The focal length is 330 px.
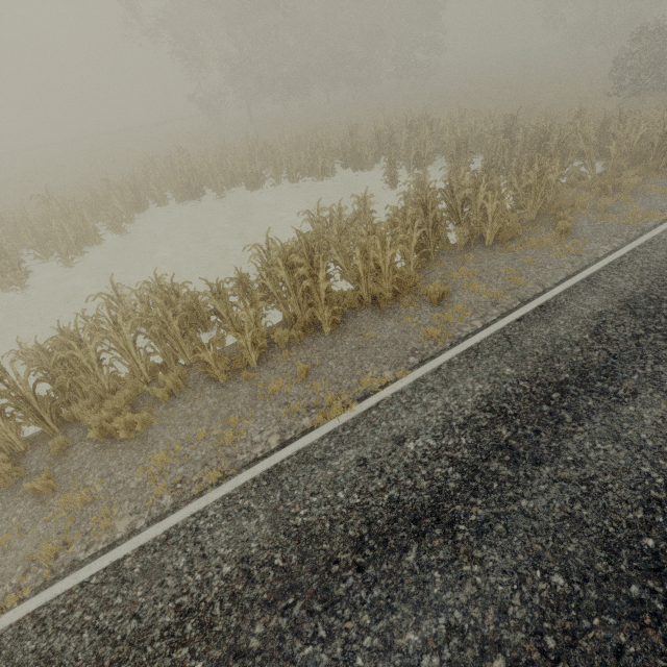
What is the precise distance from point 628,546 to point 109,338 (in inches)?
344

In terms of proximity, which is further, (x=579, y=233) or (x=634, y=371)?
(x=579, y=233)

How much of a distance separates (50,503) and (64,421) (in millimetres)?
1870

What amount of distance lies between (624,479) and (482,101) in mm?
30858

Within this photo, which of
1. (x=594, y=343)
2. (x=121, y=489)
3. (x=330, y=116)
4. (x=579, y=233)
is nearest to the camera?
(x=121, y=489)

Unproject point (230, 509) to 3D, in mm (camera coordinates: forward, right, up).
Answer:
(4547, -1400, -2394)

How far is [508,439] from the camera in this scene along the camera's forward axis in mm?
4723

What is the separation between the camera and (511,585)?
11.4 feet

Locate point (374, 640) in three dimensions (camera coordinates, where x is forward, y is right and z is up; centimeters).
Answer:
(329, 41, -303)

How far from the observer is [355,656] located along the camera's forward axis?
323cm

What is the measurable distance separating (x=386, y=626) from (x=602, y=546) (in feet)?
8.18

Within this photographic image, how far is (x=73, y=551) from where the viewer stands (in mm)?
4535

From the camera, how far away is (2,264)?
11.8m

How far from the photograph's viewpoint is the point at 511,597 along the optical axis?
134 inches

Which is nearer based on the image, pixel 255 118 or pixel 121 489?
pixel 121 489

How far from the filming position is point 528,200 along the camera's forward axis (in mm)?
9883

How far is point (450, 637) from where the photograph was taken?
10.6ft

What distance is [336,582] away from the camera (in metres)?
3.71

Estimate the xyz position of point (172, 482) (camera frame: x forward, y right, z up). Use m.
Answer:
(5.16, -2.49, -2.30)

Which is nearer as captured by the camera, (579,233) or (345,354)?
(345,354)

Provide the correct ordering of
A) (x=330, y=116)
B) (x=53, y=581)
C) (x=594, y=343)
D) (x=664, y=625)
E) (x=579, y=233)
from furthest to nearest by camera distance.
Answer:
(x=330, y=116), (x=579, y=233), (x=594, y=343), (x=53, y=581), (x=664, y=625)
